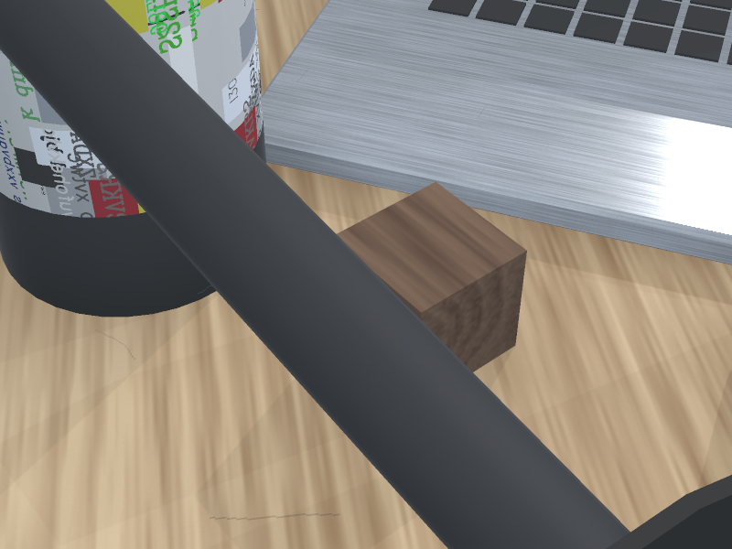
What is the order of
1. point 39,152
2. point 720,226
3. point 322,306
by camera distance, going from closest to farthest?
point 322,306 → point 39,152 → point 720,226

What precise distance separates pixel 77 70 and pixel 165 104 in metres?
0.020

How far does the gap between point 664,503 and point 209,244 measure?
0.545 feet

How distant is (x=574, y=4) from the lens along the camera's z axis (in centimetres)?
47.2

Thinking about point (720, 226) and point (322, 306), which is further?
point (720, 226)

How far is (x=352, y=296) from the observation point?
0.196m

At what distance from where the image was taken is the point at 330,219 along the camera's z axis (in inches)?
15.76

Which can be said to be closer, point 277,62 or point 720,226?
point 720,226

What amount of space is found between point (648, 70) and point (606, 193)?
7.4 centimetres

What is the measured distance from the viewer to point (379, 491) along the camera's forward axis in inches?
12.63

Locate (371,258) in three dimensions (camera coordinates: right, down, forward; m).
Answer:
(0.001, -0.004, 0.330)

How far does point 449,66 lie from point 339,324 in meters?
0.265

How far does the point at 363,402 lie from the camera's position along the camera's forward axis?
0.190m

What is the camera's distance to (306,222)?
8.10 inches

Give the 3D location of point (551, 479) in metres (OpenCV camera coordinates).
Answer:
(0.027, 0.030, 0.180)

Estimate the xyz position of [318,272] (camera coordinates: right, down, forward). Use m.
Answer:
(-0.008, 0.000, 0.198)

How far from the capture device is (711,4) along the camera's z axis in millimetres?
472

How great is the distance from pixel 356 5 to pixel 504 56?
0.214ft

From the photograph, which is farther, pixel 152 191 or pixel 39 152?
pixel 39 152

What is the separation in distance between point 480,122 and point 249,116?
0.099m

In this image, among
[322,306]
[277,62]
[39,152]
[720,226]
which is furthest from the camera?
[277,62]

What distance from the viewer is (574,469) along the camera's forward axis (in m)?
0.326

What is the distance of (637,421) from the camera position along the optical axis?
1.109ft
